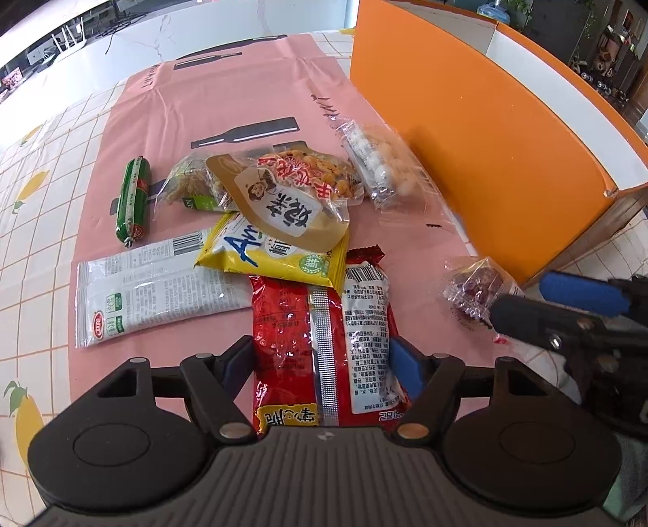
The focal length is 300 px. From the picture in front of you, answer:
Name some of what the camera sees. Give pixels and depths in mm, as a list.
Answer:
- mat (242, 93): 281 mm

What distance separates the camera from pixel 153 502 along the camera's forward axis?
0.04 metres

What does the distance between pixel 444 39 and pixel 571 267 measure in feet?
0.71

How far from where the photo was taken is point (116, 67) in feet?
3.19

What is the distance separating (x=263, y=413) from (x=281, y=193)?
0.394 ft

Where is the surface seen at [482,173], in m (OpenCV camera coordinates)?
(0.104, -0.065, 0.175)

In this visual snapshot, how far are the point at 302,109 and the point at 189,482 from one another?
30.2 cm

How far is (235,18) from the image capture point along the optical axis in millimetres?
1073

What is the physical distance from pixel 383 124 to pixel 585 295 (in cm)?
23.7

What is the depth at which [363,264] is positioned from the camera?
0.17 m

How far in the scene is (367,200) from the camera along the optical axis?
0.704ft

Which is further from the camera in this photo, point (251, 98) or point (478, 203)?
point (251, 98)

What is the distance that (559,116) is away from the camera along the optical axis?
0.25 m

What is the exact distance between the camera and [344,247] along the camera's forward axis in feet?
0.53

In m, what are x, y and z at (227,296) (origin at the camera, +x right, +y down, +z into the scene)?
(-0.056, 0.015, 0.165)

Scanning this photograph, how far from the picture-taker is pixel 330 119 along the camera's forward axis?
0.26 meters

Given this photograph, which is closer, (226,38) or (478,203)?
(478,203)

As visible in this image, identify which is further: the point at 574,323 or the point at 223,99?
the point at 223,99
